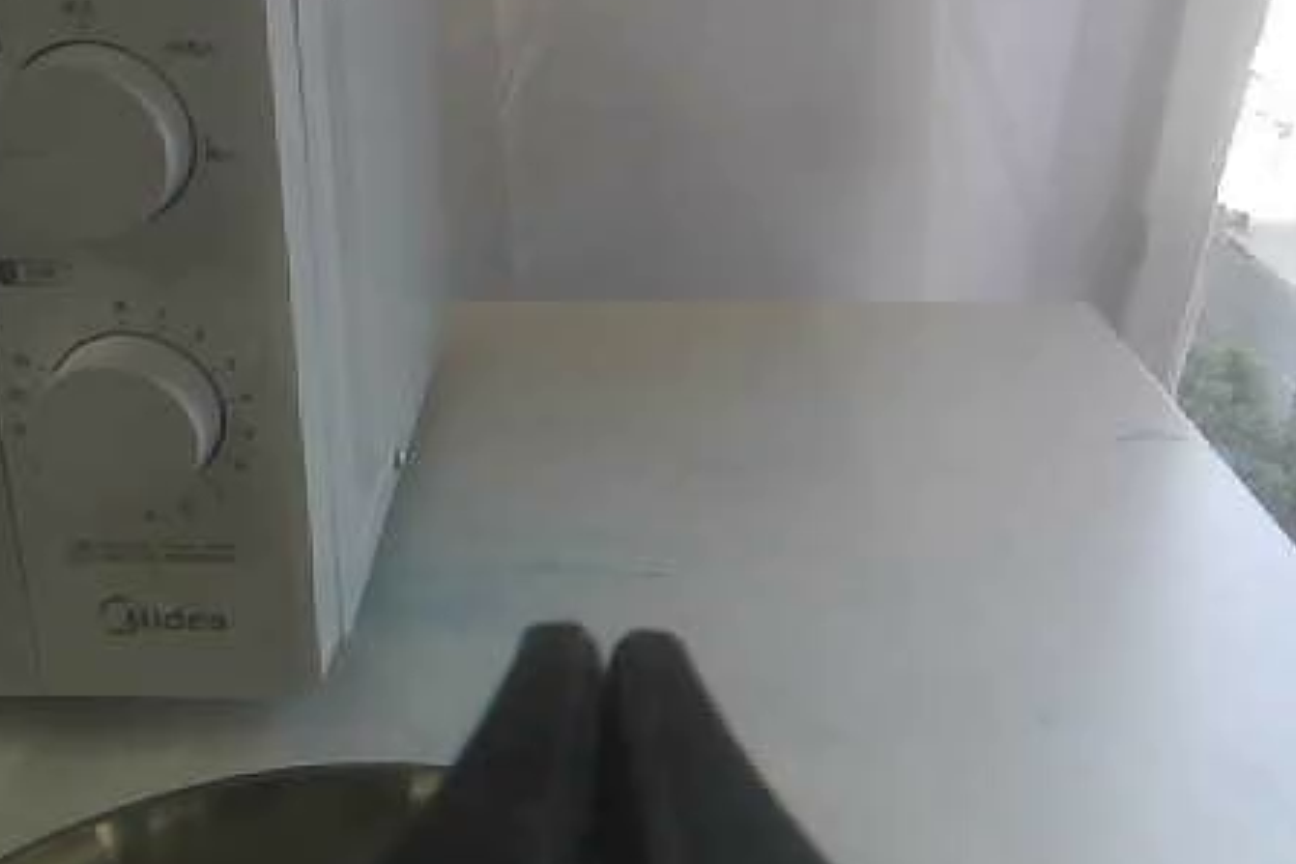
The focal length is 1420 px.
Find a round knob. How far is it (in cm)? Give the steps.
Pixel: (88, 134)
Edges: (89, 44), (89, 239)
Size in the image = 239 - 44 = 195 px
True size: about 4.8 cm
Distance from the camera = focal length * true size / size in the image = 1420 * 4.8 / 195 = 35.0 cm
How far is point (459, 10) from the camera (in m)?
0.755
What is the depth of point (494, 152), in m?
0.801
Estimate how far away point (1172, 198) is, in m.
0.788
